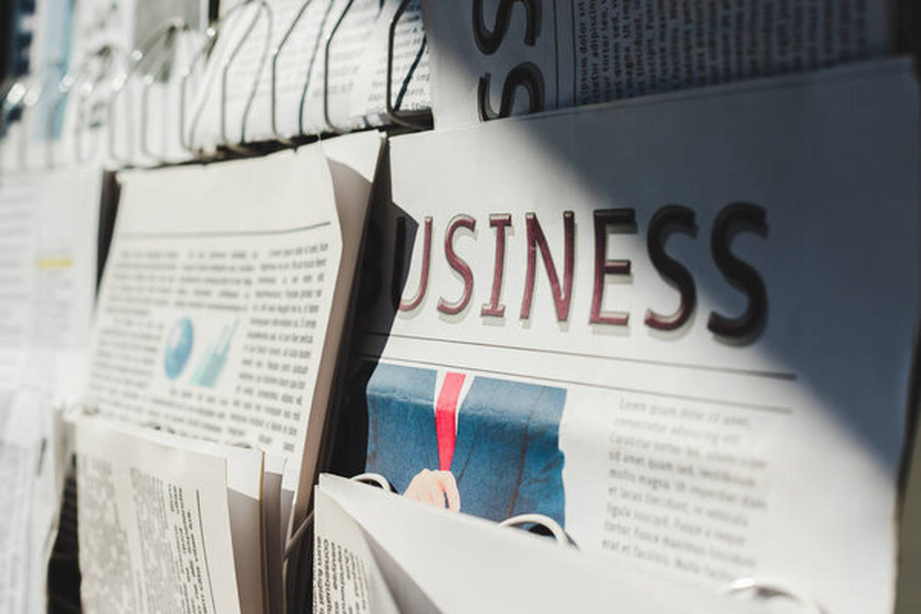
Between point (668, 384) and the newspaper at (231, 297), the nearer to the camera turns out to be point (668, 384).
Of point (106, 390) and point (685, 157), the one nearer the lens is point (685, 157).
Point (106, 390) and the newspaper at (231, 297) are 17.9 cm apart.
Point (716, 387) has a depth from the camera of 69.0 cm.
